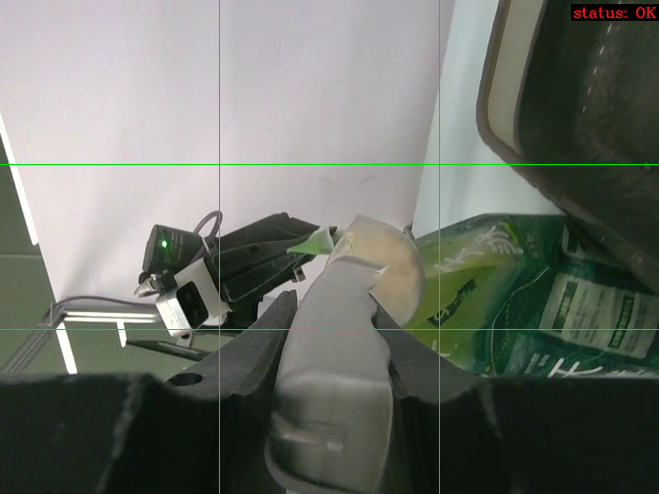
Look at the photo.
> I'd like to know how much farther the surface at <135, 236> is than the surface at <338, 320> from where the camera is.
37.0 inches
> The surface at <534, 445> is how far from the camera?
1.2 inches
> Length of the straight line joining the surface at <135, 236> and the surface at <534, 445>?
44.7 inches
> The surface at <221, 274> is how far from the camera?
16.1 inches
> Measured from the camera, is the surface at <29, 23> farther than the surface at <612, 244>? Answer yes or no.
yes
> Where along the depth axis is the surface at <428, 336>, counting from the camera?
11.9 inches
